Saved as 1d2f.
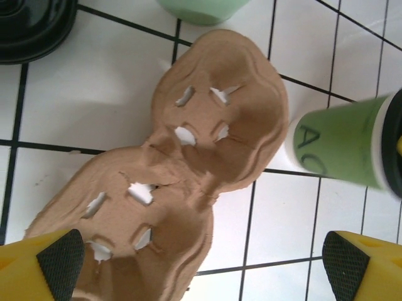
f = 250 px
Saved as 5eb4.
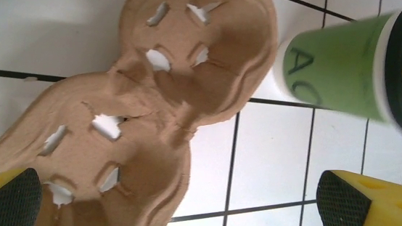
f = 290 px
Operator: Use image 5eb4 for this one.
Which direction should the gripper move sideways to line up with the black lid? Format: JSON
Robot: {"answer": "right"}
